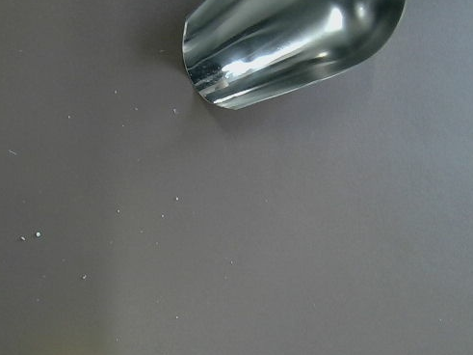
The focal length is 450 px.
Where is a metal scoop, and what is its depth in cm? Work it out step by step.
Position in the image: (292, 30)
Edge pixels: (182, 40), (386, 40)
Span in pixels = 386 - 182 = 204 px
Real span: about 13.5 cm
Depth = focal length * real span / span in pixels = 450 * 13.5 / 204 = 29.8 cm
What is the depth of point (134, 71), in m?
0.321
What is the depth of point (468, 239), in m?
0.338
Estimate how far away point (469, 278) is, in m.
0.340
